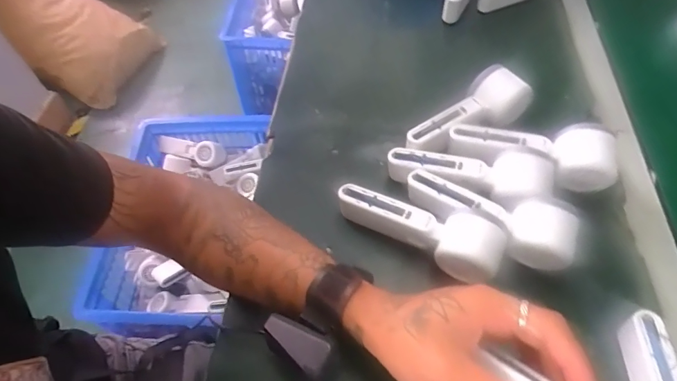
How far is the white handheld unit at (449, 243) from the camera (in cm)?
42.6
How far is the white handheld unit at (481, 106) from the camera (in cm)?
48.8
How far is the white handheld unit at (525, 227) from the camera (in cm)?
41.3
